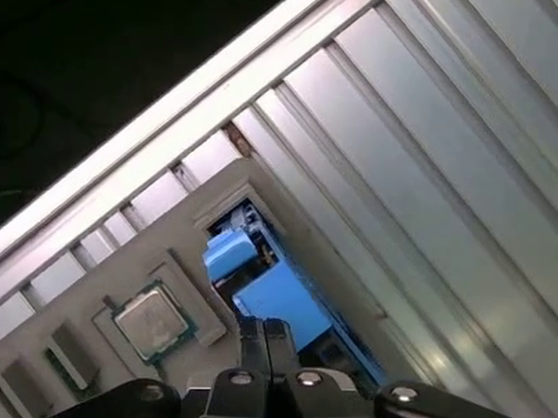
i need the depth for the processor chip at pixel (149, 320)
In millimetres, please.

About 310 millimetres.

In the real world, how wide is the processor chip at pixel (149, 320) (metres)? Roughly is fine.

About 0.03 metres.

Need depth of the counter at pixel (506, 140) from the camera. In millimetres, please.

About 330 millimetres.

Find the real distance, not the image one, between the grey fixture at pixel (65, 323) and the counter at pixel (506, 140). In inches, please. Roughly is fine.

About 11 inches.

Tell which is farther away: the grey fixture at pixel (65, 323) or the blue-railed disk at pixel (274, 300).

The grey fixture.

